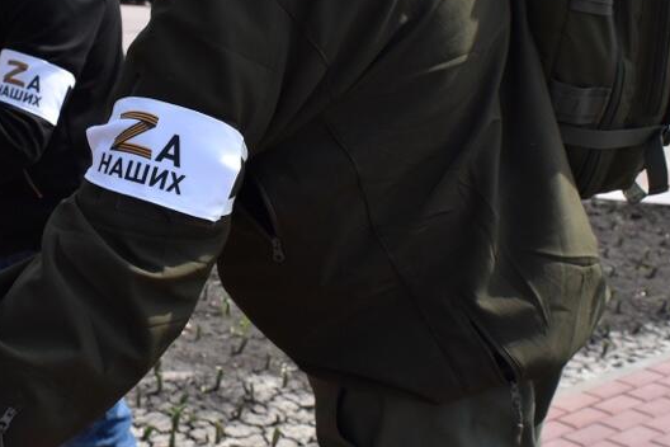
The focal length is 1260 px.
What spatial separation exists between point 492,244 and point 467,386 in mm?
205

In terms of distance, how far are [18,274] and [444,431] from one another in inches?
25.6

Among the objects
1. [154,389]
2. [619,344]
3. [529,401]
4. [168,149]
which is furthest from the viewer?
[619,344]

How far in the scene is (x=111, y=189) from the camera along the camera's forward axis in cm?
157

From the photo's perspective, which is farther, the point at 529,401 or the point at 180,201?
the point at 529,401

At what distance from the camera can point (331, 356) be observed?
6.07 feet

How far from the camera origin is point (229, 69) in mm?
1543

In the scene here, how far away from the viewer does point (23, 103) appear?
113 inches

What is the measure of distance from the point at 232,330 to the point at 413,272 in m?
4.42

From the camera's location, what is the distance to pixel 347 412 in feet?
6.20

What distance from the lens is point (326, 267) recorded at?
1.75 metres

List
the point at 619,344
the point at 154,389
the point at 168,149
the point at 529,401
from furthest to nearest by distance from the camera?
1. the point at 619,344
2. the point at 154,389
3. the point at 529,401
4. the point at 168,149

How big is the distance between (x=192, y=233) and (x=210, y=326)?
4670mm

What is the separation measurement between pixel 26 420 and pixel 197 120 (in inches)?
17.3

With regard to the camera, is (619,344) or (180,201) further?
(619,344)

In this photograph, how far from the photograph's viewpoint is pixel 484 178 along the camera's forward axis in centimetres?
178

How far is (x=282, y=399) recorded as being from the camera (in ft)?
17.4

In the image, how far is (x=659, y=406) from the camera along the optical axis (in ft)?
17.9

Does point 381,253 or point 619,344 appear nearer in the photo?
point 381,253

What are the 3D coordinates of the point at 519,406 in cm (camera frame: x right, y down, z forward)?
(27, 27, 191)

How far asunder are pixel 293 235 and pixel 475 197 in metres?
0.26

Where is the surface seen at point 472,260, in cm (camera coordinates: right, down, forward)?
(19, 5, 177)

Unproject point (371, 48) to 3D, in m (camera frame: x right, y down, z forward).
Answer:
(0.05, -0.23, 1.65)
